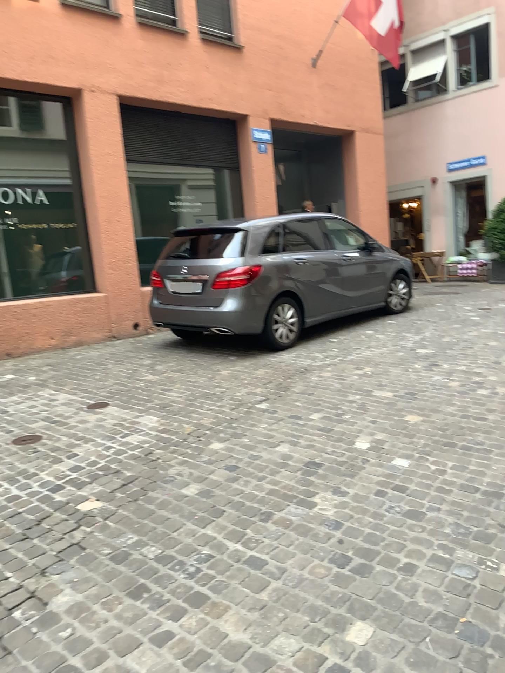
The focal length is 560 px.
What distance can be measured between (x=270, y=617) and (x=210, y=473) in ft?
4.13

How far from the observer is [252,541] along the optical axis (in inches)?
99.4

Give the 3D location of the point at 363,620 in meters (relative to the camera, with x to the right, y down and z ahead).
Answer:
(0.40, 1.04, 2.00)

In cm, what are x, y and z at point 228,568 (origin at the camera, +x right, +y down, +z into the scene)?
(-9, 100, 235)

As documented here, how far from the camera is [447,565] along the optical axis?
7.46ft

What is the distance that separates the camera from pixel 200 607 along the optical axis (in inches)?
83.7

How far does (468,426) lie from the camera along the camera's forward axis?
3.70m

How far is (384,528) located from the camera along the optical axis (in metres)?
2.56

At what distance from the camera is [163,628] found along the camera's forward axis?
2.03 metres

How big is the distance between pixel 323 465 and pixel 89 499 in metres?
1.32

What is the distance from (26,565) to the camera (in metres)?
2.45

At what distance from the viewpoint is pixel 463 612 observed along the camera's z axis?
201 centimetres

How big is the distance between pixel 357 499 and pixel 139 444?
157cm

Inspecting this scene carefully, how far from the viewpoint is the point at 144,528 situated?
8.79ft

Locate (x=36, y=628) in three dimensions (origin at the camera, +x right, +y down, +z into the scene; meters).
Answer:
(-0.79, 1.10, 2.06)

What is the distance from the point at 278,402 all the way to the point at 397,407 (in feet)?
3.02
